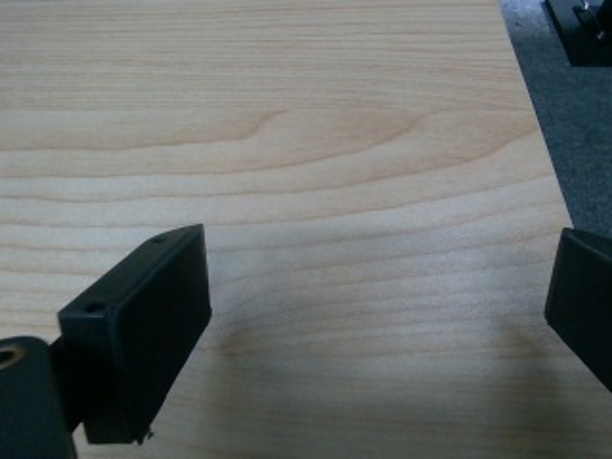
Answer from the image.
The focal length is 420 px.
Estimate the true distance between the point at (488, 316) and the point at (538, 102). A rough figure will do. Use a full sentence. distance from the point at (488, 316) to the point at (538, 102) is roughly 109 cm
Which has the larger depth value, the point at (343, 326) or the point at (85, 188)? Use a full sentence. Of the point at (343, 326) and the point at (85, 188), the camera is farther from the point at (85, 188).
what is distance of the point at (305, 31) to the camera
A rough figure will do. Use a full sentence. The camera sees the point at (305, 31) at a depth of 17 cm.
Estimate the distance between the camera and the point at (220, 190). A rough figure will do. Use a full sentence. The camera sees the point at (220, 190) at a depth of 13 cm.
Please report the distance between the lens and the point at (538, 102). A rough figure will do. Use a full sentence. The scene depth at the point at (538, 102) is 100 cm.
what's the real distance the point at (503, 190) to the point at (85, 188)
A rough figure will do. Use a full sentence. The estimated distance from the point at (85, 188) to the point at (503, 190) is 13 cm.
